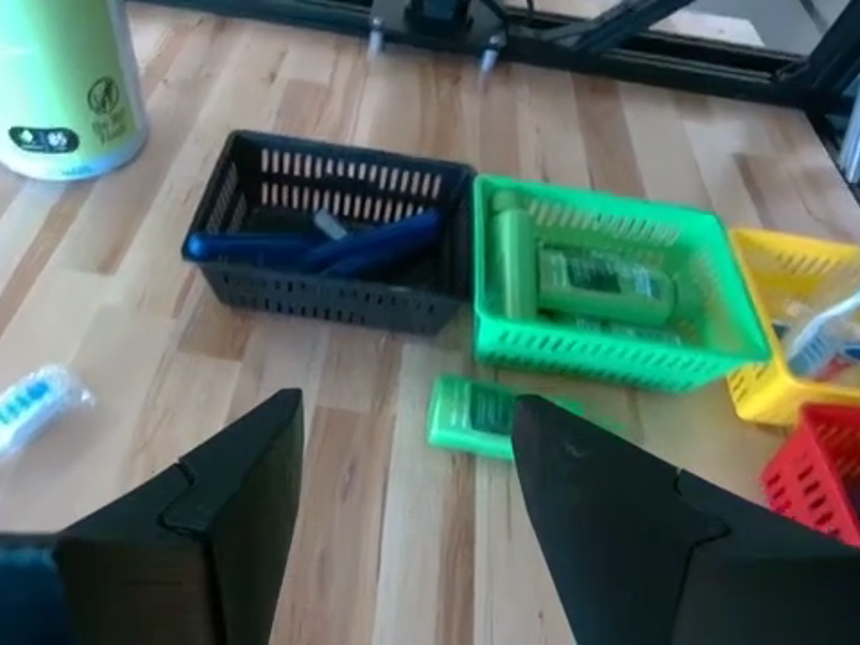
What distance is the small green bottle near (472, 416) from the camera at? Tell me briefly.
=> I'd say 0.297 meters.
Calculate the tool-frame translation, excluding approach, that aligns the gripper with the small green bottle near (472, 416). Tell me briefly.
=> Shift 0.047 meters to the right and 0.089 meters down.
